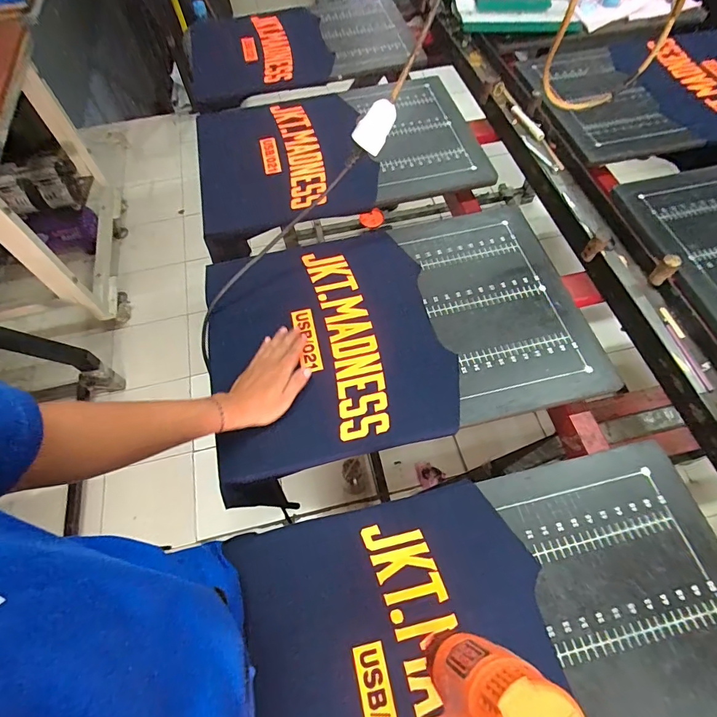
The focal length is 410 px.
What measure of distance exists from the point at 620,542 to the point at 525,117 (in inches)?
34.59

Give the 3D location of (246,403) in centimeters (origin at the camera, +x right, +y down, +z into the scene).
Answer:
(-15.7, 6.3, 57.5)

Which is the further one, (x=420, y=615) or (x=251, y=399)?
(x=251, y=399)

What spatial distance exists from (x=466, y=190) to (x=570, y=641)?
79.4cm

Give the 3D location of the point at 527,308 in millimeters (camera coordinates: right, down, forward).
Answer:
(279, -82, 678)

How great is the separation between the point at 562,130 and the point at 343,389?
0.758 metres

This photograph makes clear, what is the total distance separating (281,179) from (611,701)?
99.0cm

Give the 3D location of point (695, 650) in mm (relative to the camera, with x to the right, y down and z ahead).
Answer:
(372, 322, 452)

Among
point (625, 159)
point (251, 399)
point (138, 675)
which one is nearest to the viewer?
point (138, 675)

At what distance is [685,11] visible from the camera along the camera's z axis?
47.33 inches

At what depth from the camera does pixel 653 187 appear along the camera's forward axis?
2.682ft

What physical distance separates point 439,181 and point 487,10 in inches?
25.45

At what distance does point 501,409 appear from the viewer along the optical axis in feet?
1.983

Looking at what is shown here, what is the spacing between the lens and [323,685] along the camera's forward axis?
456 mm

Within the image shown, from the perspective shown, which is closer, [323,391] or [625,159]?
[323,391]

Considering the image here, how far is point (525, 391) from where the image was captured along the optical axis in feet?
2.011

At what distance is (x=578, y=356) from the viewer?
641 mm

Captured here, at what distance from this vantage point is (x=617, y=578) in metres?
0.488

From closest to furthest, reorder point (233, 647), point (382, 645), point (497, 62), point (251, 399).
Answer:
point (233, 647), point (382, 645), point (251, 399), point (497, 62)

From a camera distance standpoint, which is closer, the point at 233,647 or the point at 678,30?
the point at 233,647

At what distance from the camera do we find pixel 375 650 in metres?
0.465

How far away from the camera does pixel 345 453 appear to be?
1.901ft

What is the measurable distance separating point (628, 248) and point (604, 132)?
0.356 meters
